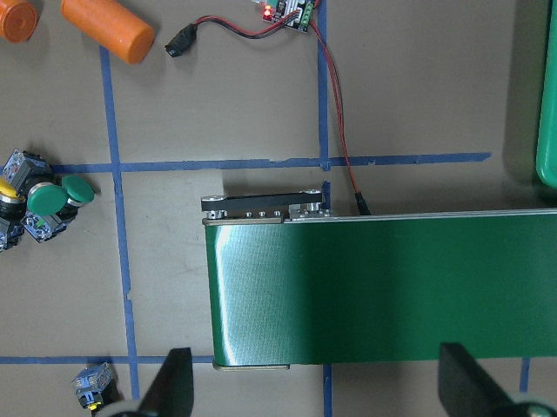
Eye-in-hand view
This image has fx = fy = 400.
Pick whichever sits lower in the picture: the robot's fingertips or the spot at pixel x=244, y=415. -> The spot at pixel x=244, y=415.
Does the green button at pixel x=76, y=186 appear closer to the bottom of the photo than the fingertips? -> No.
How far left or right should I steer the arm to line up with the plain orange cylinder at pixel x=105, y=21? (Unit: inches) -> 7.4 inches left.
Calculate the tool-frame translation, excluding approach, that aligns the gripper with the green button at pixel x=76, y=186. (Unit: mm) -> 240 millimetres left / 53 millimetres up.
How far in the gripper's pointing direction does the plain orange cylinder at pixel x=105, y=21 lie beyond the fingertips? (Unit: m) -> 0.265 metres.
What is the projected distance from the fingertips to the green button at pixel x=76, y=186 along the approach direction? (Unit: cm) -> 29.5 centimetres.
